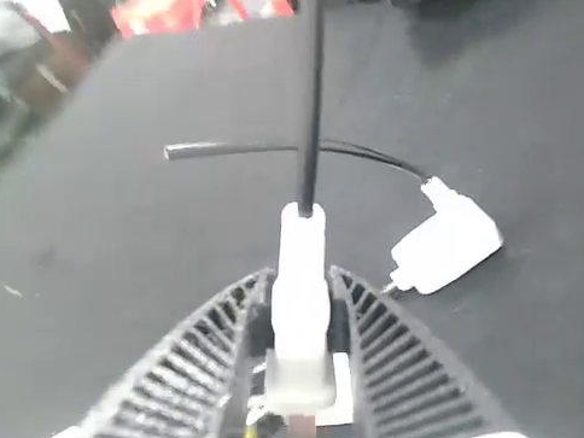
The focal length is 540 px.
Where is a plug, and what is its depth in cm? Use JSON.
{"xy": [460, 234], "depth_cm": 27.9}
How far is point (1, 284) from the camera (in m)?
0.535
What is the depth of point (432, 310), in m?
0.295
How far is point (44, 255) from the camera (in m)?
0.524
